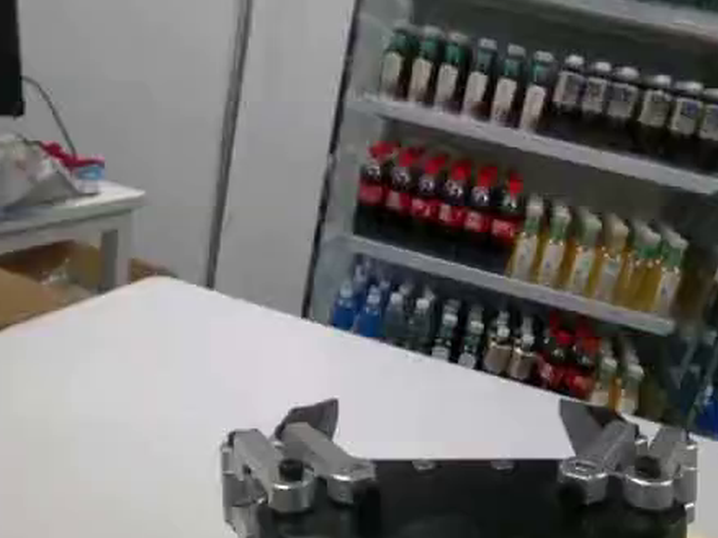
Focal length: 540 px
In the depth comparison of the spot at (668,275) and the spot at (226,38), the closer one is the spot at (668,275).
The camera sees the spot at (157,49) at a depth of 2.18 metres.
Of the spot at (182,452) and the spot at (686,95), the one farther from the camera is the spot at (686,95).
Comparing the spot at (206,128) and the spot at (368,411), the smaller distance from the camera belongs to the spot at (368,411).
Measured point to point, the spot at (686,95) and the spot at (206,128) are 1.67 metres apart.
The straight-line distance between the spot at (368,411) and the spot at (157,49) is 2.07 metres.
